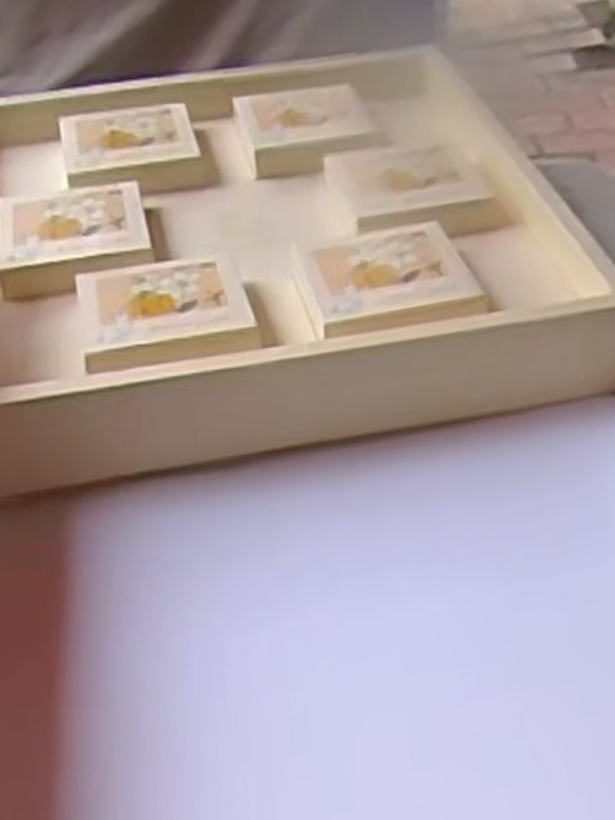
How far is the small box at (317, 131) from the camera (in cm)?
75.1
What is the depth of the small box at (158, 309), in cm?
56.9
